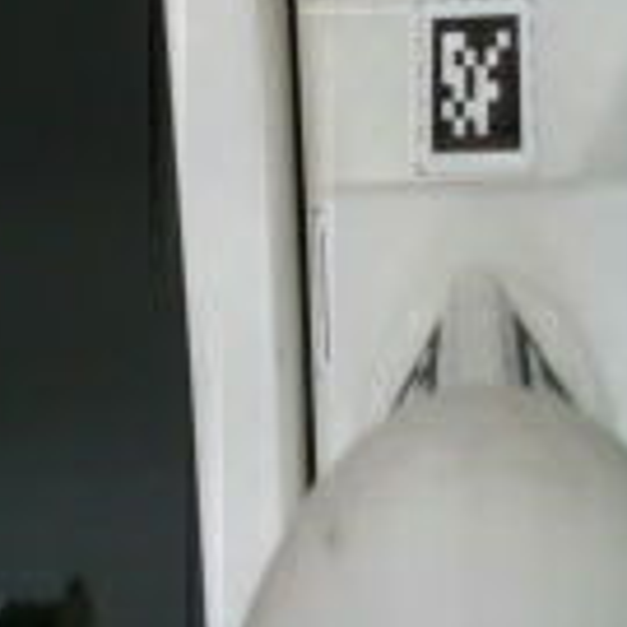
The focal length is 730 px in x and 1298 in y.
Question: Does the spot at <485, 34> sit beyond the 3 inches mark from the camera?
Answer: yep

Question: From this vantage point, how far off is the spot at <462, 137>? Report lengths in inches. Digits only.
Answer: 6.5

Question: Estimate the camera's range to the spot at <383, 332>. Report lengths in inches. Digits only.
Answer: 5.1

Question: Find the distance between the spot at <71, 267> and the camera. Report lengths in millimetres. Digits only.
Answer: 212

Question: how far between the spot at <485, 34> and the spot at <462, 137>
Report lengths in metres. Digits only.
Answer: 0.016

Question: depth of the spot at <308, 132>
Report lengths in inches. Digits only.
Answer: 7.2

